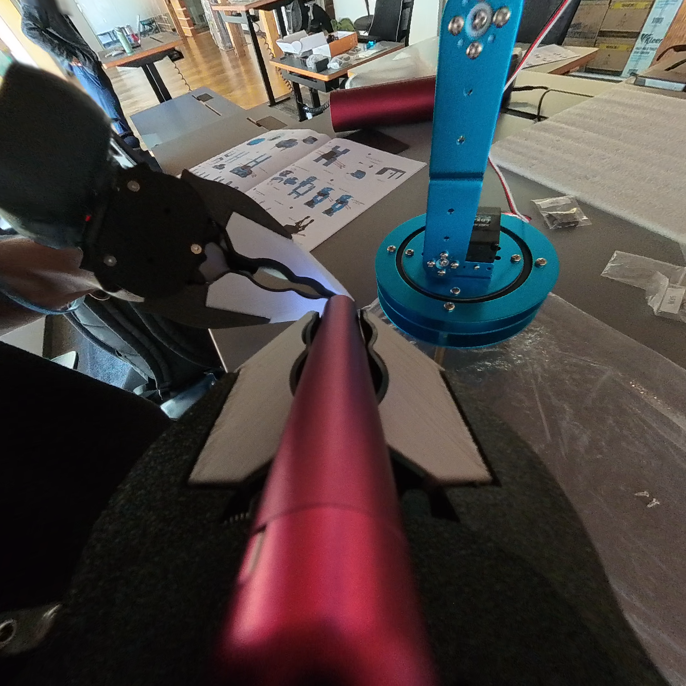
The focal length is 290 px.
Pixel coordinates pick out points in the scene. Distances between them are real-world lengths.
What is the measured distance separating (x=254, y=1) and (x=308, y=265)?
431.1cm

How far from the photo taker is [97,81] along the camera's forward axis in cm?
229.5

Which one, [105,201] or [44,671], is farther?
[105,201]

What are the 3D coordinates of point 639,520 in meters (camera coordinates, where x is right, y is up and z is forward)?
(0.170, -0.101, 0.165)

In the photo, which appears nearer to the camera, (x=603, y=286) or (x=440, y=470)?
(x=440, y=470)

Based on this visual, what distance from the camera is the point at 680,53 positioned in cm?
103.6

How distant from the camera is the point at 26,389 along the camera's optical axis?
0.692 feet

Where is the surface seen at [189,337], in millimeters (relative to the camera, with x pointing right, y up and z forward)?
(-487, 18, 913)

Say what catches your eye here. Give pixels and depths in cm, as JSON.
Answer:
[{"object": "black servo", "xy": [482, 237], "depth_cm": 17.5}]

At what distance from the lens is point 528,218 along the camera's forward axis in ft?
1.068

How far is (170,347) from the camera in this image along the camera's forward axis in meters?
0.880

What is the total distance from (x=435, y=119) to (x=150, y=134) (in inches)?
116.82

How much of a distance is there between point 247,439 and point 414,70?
28.02 inches

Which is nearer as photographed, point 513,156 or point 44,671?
point 44,671

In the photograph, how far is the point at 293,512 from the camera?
0.148 feet

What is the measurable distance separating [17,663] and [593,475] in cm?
31.3

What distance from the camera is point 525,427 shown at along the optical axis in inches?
8.01

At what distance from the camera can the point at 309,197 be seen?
435mm
